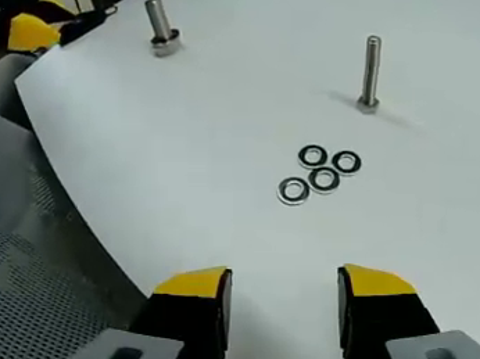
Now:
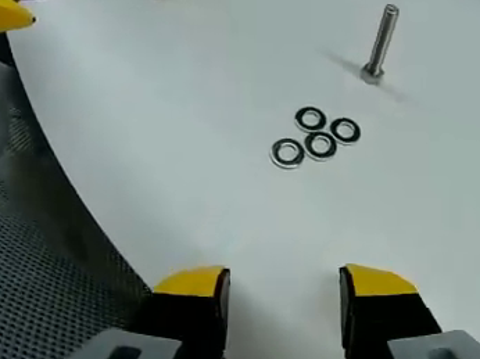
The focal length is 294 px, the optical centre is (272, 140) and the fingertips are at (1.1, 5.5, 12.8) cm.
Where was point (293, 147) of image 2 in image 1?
[298, 184]
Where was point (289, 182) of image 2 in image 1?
[295, 216]
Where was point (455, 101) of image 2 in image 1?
[452, 116]
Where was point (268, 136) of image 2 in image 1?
[274, 177]
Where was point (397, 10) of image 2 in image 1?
[379, 40]
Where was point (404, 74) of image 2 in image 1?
[399, 98]
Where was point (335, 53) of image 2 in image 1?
[330, 90]
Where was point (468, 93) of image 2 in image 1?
[464, 106]
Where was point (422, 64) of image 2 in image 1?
[415, 86]
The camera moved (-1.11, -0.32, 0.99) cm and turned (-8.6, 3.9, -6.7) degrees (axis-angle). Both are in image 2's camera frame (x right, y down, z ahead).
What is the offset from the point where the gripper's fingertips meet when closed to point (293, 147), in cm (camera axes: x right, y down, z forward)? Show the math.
Match in image 1: (298, 184)
Lens distortion: small
Without the rotation = (298, 184) rotated by (8.6, -3.9, 6.7) degrees = (275, 141)
Disparity in x = 275 - 293 = -18 px
Pixels from centre = 275 - 272 = 3 px
Depth = (focal length · move right - pixels from centre · move ahead) / disparity = (294 · (-1.11) - 3 · 0.99) / (-18) = (-326.34 - 2.97) / (-18) = -329.31 / (-18) = 18.3 cm
Right of the camera = (x - centre x) · depth / focal length = (293 - 272) · 18.3 / 294 = 1.3 cm
Down from the camera = (y - centre y) · depth / focal length = (147 - 140) · 18.3 / 294 = 0.4 cm
Offset = (right, down, depth) - fingertips = (1.3, 0.4, 18.3) - (1.1, 5.5, 12.8) = (0.2, -5.1, 5.5) cm
Between the fingers? no
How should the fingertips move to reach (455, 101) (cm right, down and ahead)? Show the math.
Match in image 1: (452, 116)
Lens distortion: too large to triangulate
Estimated depth ≈ 19.8 cm
Right of the camera ≈ 14.4 cm
Down from the camera ≈ -3.1 cm
Offset = (right, down, depth) - fingertips = (14.4, -3.1, 19.8) - (1.1, 5.5, 12.8) = (13.3, -8.6, 7.0) cm
Between the fingers? no
